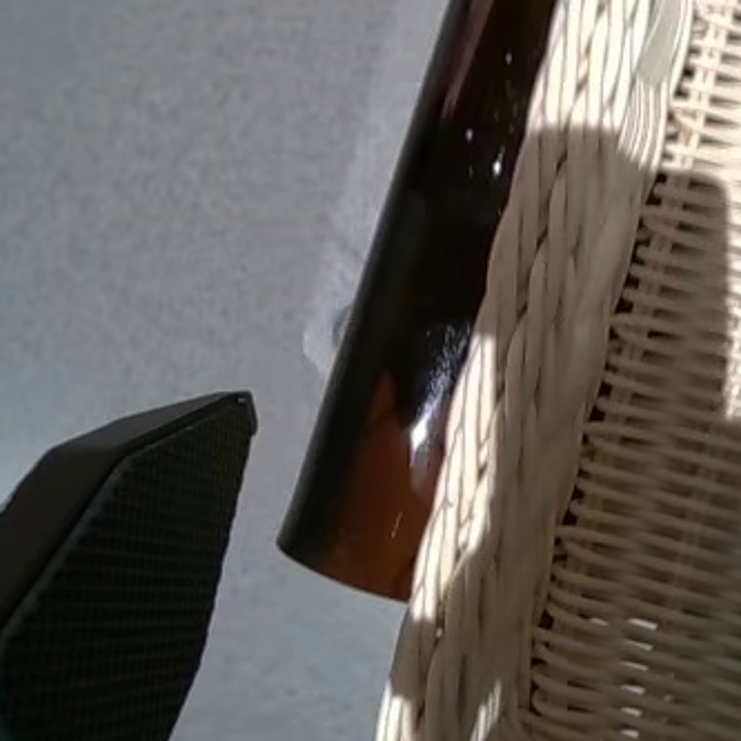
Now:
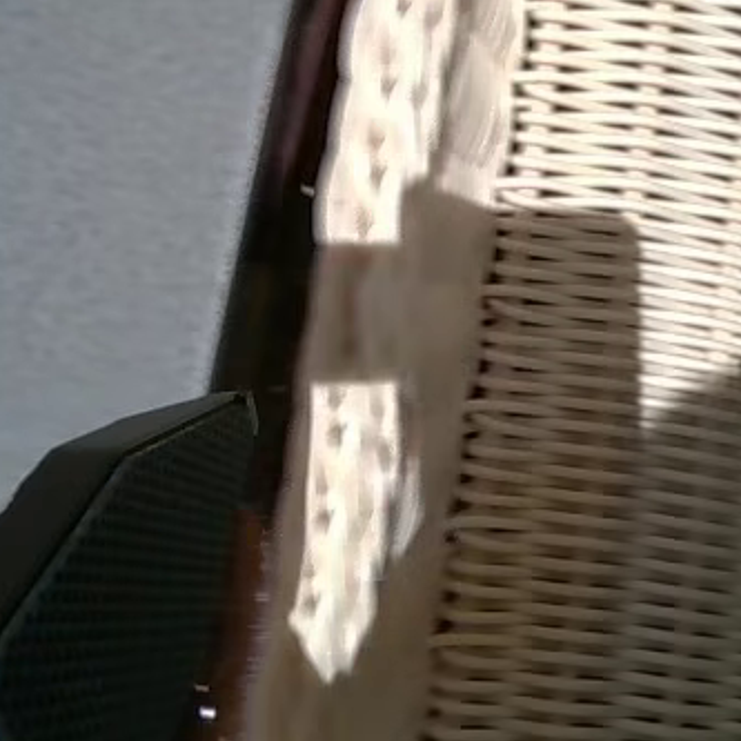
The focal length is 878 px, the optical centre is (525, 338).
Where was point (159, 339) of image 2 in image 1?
[300, 203]
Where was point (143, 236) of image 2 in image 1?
[296, 103]
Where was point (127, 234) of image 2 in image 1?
[281, 99]
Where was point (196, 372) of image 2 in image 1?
[332, 239]
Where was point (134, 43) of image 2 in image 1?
out of view
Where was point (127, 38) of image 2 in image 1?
out of view
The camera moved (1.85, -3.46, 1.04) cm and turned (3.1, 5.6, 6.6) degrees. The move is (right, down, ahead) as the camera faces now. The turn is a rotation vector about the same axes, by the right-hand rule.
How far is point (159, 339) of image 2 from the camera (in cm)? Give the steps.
Match in image 1: (300, 203)
Lens distortion: small
Without the rotation = (300, 203) rotated by (-3.1, -5.6, -6.6) degrees = (196, 280)
Disparity in y = 280 - 339 = -59 px
Pixels from centre = 280 - 338 = -58 px
Depth = (focal length × move down - pixels from centre × move ahead) / disparity = (878 × (-3.46) - (-58) × 1.04) / (-59) = (-3037.88 - (-60.32)) / (-59) = -2977.56 / (-59) = 50.5 cm
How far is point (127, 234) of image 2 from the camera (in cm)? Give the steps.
Match in image 1: (281, 99)
Lens distortion: small
Without the rotation = (281, 99) rotated by (-3.1, -5.6, -6.6) degrees = (165, 177)
Disparity in y = 177 - 234 = -57 px
Pixels from centre = 177 - 338 = -161 px
Depth = (focal length × move down - pixels from centre × move ahead) / disparity = (878 × (-3.46) - (-161) × 1.04) / (-57) = (-3037.88 - (-167.44)) / (-57) = -2870.44 / (-57) = 50.4 cm
